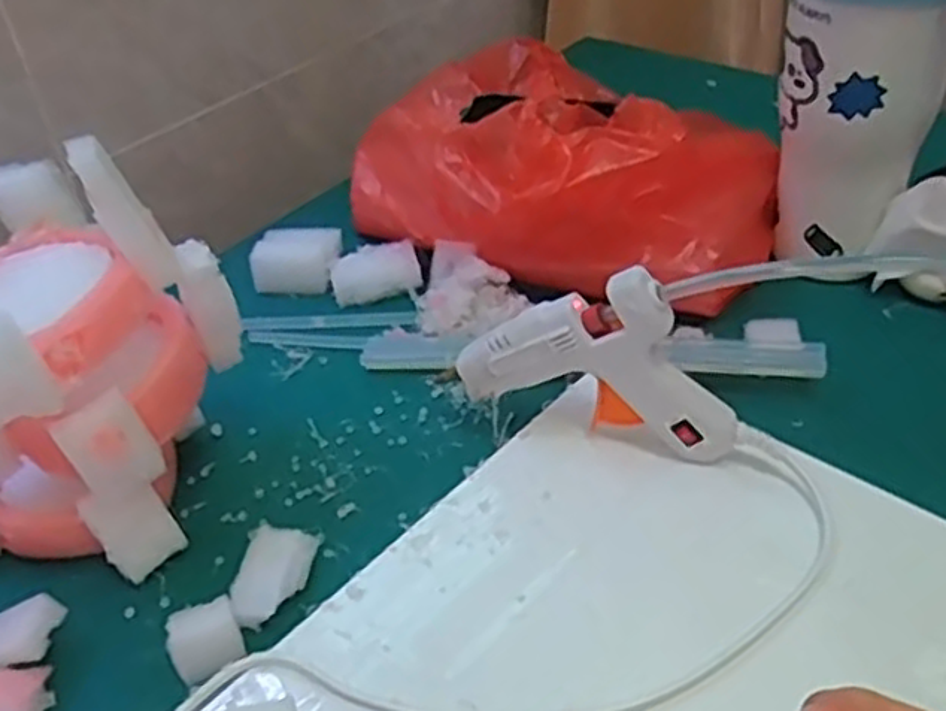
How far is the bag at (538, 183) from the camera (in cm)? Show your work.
Opposite edges: (366, 130), (773, 249)
True span ≈ 28.8 cm
Apparent span = √((773 − 366)² + (249 − 130)²) = 424 px
Focal length ≈ 930 px
Distance = focal length × true span ÷ apparent span = 930 × 28.8 ÷ 424 = 63.2 cm
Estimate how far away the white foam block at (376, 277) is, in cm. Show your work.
Opposite edges: (331, 285), (417, 259)
True span ≈ 6.2 cm
Apparent span = √((417 − 331)² + (285 − 259)²) = 90 px
Distance = focal length × true span ÷ apparent span = 930 × 6.2 ÷ 90 = 64.1 cm
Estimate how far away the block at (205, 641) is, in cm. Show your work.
Opposite edges: (181, 610), (206, 679)
True span ≈ 3.3 cm
Apparent span = √((206 − 181)² + (679 − 610)²) = 73 px
Distance = focal length × true span ÷ apparent span = 930 × 3.3 ÷ 73 = 42.0 cm
